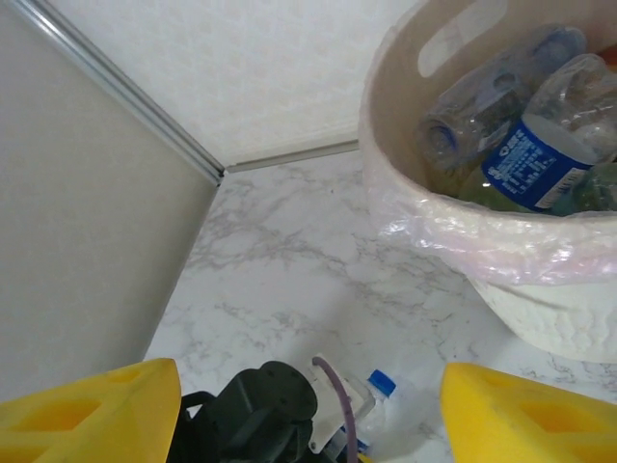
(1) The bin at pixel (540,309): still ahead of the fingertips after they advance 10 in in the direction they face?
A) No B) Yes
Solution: A) No
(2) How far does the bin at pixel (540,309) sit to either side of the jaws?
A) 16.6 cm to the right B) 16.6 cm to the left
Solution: A) 16.6 cm to the right
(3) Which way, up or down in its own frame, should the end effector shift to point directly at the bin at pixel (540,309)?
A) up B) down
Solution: B) down
